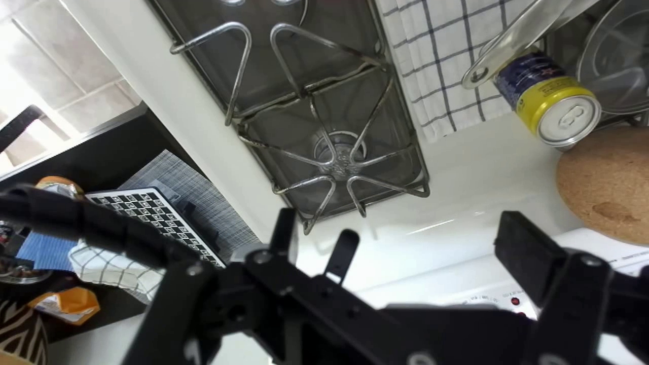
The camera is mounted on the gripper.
nearest to cam (pixel (x=586, y=254)|pixel (x=94, y=309)) - pixel (x=586, y=254)
lens-to-pixel (x=166, y=216) distance - 28.6 in
deeper object, pixel (x=605, y=112) vs pixel (x=539, y=278) - pixel (x=605, y=112)
depth offset pixel (x=108, y=349) relative to pixel (x=258, y=178) - 18.1 in
pixel (x=166, y=216)–pixel (x=258, y=178) distance - 11.4 in
